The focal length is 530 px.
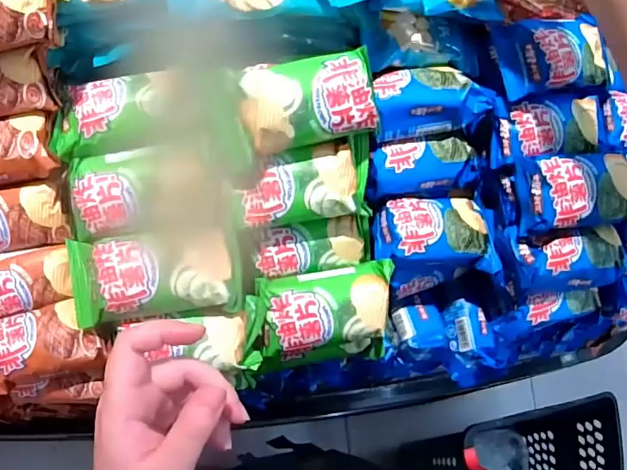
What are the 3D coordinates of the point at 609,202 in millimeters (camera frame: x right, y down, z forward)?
(223, -25, 349)

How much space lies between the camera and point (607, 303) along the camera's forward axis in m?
0.422

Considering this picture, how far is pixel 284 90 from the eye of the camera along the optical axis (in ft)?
0.992

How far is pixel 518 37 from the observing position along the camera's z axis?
35.1 cm

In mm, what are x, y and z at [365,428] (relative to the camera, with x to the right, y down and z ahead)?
(160, 519, 1383)

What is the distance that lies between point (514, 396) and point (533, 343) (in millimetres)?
1151

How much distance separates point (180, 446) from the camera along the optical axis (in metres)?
0.227

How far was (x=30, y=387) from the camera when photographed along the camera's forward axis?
34.4 centimetres

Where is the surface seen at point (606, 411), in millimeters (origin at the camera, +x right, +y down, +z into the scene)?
(652, 353, 969)

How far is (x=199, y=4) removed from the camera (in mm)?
300

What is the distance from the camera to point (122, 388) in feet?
0.763

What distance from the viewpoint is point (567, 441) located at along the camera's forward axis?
1118 millimetres

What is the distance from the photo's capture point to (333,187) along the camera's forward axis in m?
0.340
